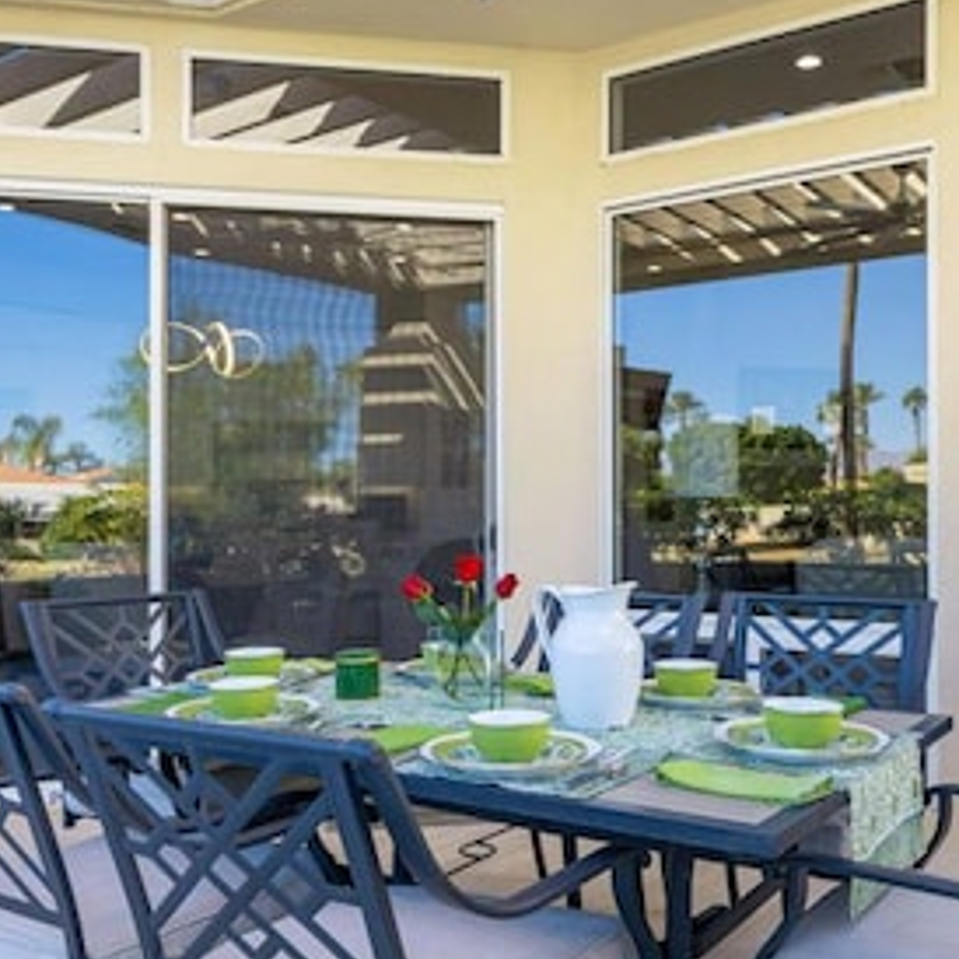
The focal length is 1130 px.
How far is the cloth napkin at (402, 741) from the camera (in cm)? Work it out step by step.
Edge pixels: (365, 735), (453, 731)
Actual span ≈ 17.2 cm
Span in the image = √((453 - 365)² + (735 - 731)²) = 88 px
Distance from the camera = focal length × actual span / span in the image = 1130 × 17.2 / 88 = 220.9 cm
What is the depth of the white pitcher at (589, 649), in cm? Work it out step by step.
Edge pixels: (593, 585), (597, 734)
Actual span ≈ 30.2 cm
Span in the image = √((597 - 593)² + (734 - 585)²) = 149 px
Distance from the camera = focal length × actual span / span in the image = 1130 × 30.2 / 149 = 229.0 cm
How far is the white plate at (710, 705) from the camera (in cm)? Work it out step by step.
Edge pixels: (640, 698), (762, 698)
Actual span ≈ 28.1 cm
Span in the image = 762 - 640 = 122 px
Distance from the camera = focal length × actual span / span in the image = 1130 × 28.1 / 122 = 260.3 cm
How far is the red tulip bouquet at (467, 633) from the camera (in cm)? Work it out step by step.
Edge pixels: (460, 551), (460, 698)
Actual span ≈ 34.6 cm
Span in the image = 698 - 551 = 147 px
Distance from the camera = focal length × actual span / span in the image = 1130 × 34.6 / 147 = 266.0 cm
